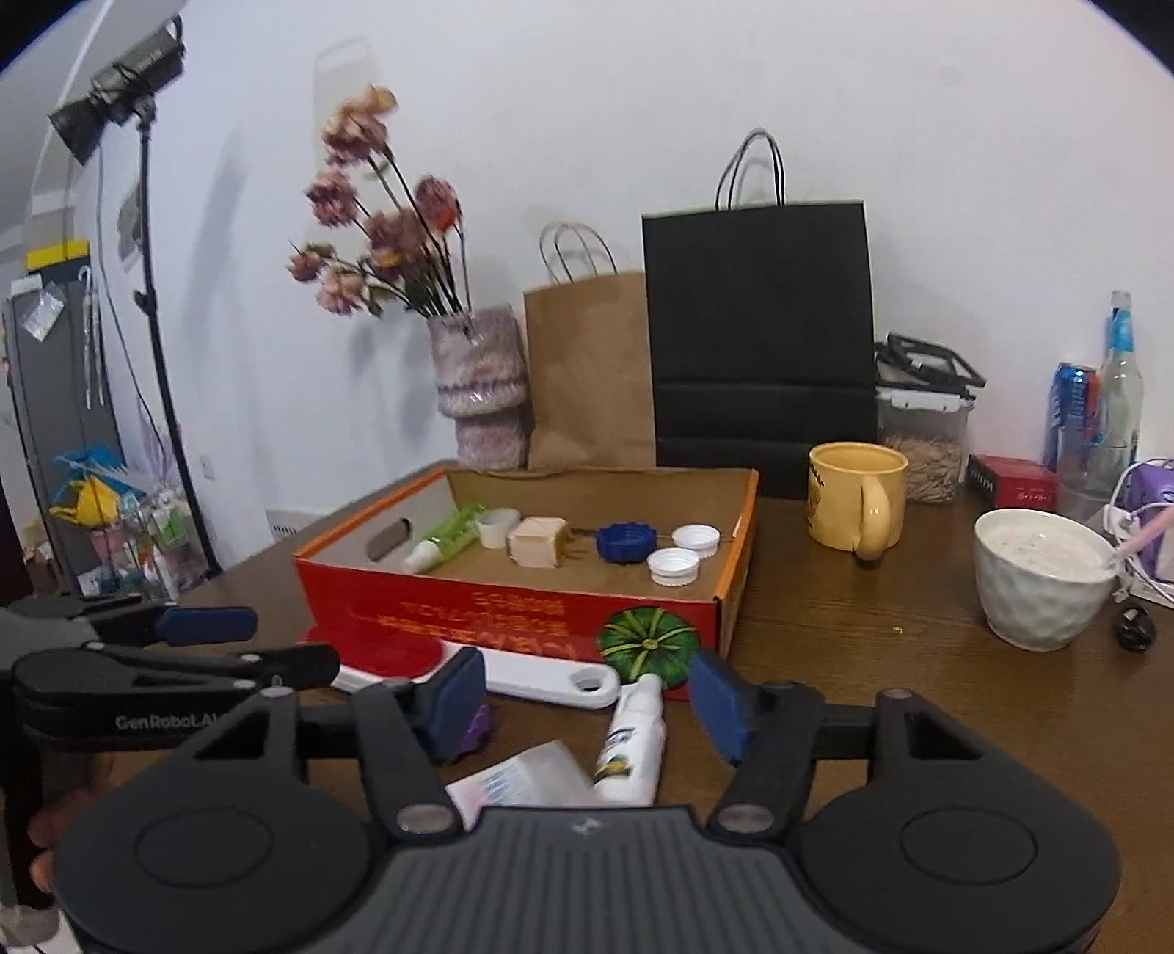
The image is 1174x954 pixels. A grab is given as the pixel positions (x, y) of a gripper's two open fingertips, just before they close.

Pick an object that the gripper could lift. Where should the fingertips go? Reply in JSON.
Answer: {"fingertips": [[635, 577], [708, 564]]}

